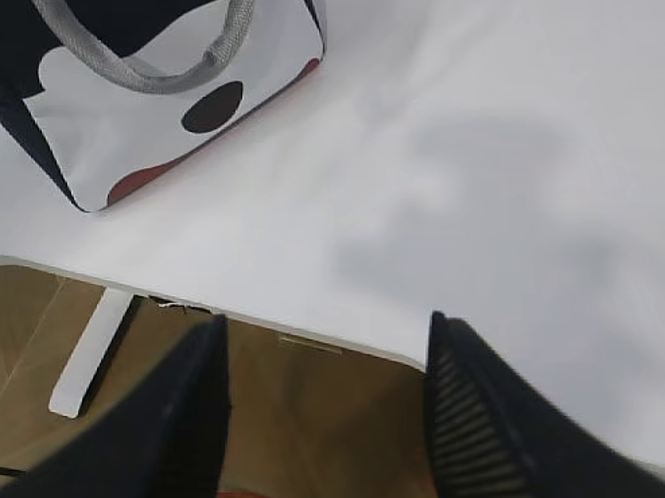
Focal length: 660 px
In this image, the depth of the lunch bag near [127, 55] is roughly 15.9 in.
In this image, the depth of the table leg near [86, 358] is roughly 51.7 in.
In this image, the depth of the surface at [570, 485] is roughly 2.8 in.
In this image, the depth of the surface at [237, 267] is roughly 18.3 in.
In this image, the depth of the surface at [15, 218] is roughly 19.6 in.
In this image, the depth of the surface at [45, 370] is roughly 52.6 in.
